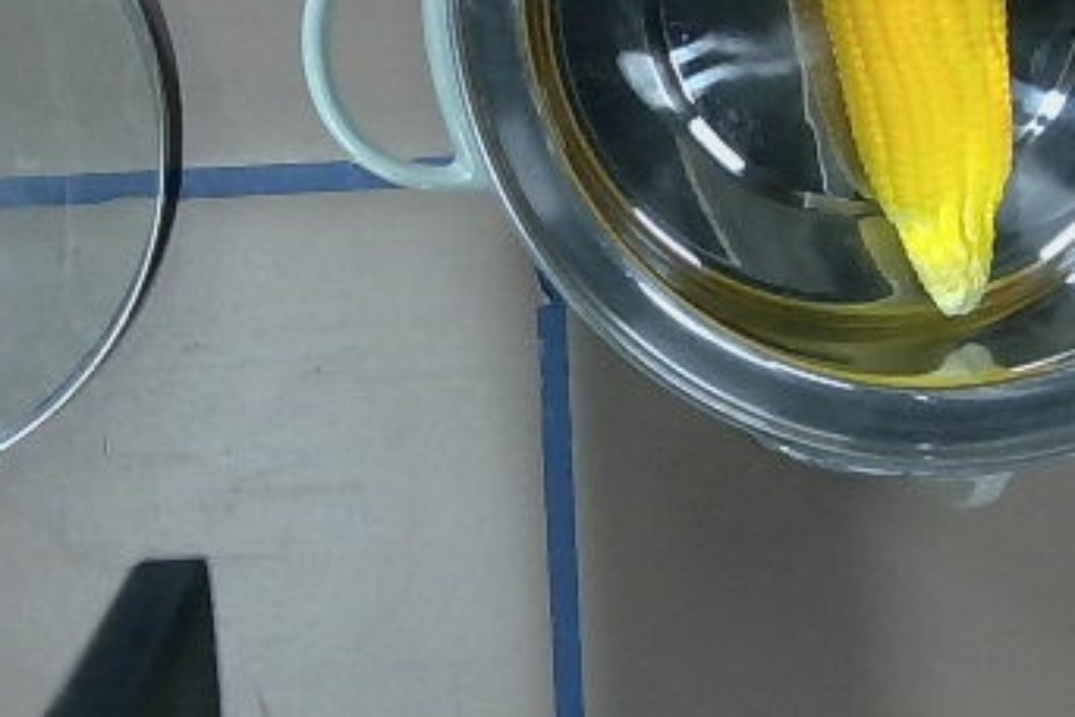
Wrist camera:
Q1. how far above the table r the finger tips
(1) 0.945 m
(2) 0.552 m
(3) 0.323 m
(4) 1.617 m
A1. 3

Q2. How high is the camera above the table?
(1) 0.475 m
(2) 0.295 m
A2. 1

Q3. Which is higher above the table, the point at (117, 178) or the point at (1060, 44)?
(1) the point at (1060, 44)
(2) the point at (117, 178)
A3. 1

